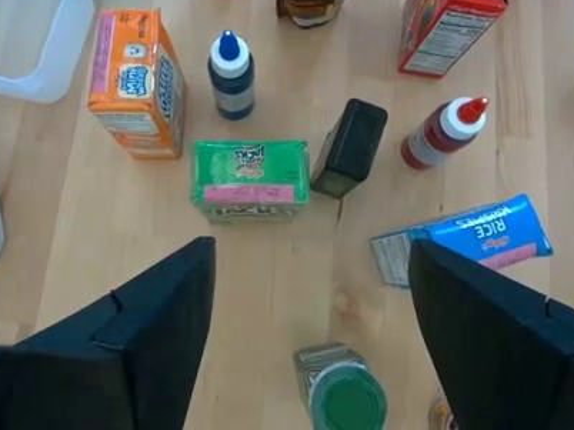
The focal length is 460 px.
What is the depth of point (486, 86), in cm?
43.0
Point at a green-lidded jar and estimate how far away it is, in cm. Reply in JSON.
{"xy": [341, 389], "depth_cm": 26.7}
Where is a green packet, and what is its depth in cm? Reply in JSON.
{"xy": [250, 173], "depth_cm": 27.5}
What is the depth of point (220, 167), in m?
0.276
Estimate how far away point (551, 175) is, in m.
0.414
